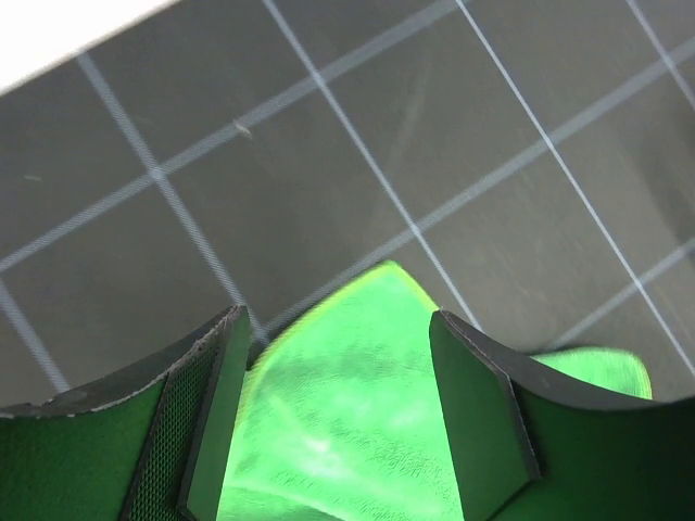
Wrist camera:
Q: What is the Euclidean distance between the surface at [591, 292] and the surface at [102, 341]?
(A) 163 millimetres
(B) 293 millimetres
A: (B) 293 millimetres
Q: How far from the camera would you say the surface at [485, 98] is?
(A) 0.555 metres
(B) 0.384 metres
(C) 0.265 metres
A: (C) 0.265 metres
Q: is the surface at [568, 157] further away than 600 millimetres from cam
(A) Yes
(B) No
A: (B) No
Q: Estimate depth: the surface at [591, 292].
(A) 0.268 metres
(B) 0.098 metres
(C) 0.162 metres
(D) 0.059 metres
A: (A) 0.268 metres
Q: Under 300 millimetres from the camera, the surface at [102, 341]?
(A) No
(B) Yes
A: (B) Yes
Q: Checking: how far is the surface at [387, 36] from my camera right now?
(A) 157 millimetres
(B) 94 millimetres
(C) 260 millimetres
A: (C) 260 millimetres
